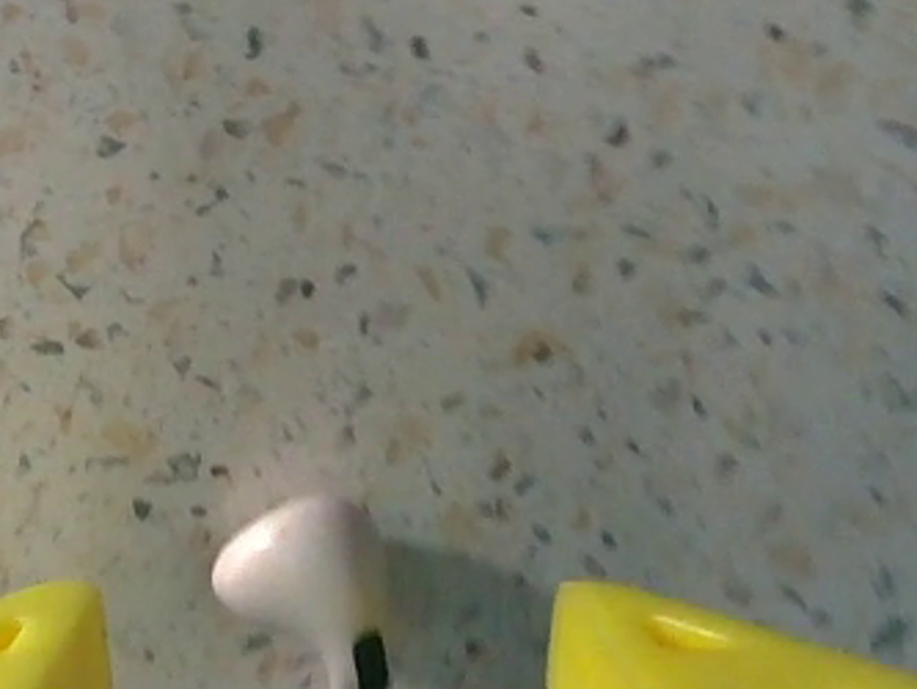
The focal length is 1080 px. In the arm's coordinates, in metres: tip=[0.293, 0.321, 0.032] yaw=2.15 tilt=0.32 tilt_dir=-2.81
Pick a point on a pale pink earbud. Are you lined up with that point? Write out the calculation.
Pale pink earbud: pixel (304, 569)
Where the gripper would land: (319, 585)
Offset right in the image ≈ -0.001 m
Offset up in the image ≈ 0.002 m
Image right, in the arm's axes = (cos(yaw), sin(yaw)) = (cos(2.15), sin(2.15)) = (-0.547, 0.837)
Image up, in the arm's axes = (-sin(yaw), cos(yaw)) = (-0.837, -0.547)
Move = offset right × image right + offset up × image up = -0.001 × (-0.547, 0.837) + 0.002 × (-0.837, -0.547) = (-0.001, -0.002) m
Goal = tip + move = (0.293, 0.321) + (-0.001, -0.002) = (0.292, 0.319) m
Length of the move = √((-0.001)² + (-0.002)²) = 0.002 m
Lined up (within 0.02 m)? 0.002 < 0.02, so yes
